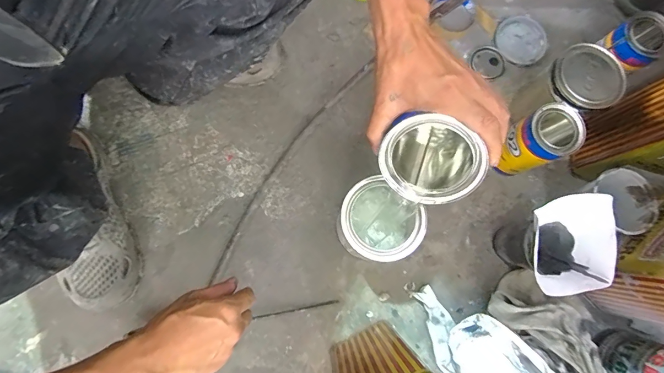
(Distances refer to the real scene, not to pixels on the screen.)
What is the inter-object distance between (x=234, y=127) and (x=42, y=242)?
317 millimetres

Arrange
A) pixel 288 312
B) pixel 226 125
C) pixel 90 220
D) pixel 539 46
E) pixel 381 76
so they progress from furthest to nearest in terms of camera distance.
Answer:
pixel 539 46, pixel 226 125, pixel 288 312, pixel 90 220, pixel 381 76

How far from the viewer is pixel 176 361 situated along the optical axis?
1.103 ft

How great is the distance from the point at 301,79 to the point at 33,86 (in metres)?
0.39

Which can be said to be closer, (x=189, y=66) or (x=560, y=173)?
(x=189, y=66)

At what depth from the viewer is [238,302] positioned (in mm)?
383

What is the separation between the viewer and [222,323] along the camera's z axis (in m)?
0.36

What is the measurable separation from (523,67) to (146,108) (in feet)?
2.16

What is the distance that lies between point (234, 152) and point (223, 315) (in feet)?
0.97

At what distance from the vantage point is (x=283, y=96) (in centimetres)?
61.6

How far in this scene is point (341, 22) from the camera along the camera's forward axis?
64.0 cm

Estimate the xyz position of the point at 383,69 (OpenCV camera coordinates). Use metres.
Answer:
(0.048, -0.109, 0.336)

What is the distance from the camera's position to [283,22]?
358 mm

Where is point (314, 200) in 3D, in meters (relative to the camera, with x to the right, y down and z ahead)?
(-0.028, 0.023, 0.578)

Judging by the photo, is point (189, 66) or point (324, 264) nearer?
point (189, 66)

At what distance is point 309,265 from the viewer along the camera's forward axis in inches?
22.08

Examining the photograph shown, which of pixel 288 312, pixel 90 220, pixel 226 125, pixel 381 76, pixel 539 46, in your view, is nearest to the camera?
pixel 381 76

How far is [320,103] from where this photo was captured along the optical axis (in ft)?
2.02

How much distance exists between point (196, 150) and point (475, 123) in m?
0.44

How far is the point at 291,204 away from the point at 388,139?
0.833 feet

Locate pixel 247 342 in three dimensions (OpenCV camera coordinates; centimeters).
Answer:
(-12.7, 23.3, 53.9)

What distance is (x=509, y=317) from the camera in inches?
19.70

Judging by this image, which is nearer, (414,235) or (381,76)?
(381,76)
